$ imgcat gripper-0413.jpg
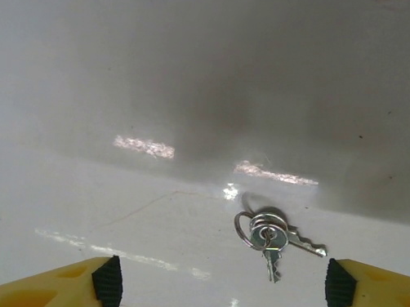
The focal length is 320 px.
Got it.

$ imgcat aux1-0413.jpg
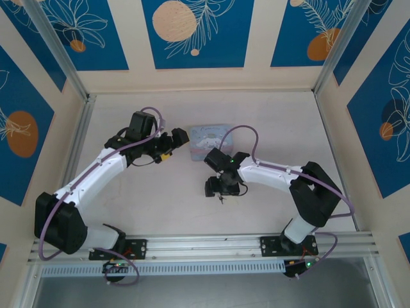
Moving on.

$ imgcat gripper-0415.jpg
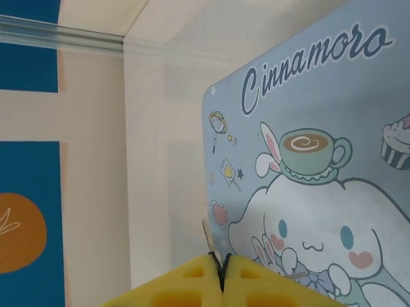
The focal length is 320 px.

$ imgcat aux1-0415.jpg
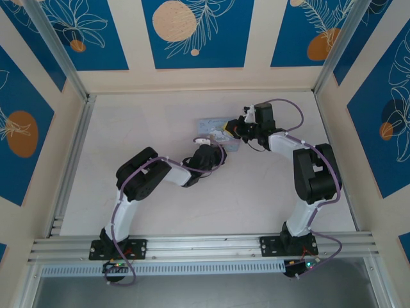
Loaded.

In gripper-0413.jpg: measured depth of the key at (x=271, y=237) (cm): 12.0
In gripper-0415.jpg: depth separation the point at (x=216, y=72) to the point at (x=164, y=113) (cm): 14.7
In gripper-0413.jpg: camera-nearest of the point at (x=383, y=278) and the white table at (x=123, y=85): point at (x=383, y=278)
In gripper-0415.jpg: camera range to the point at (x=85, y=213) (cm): 73.7
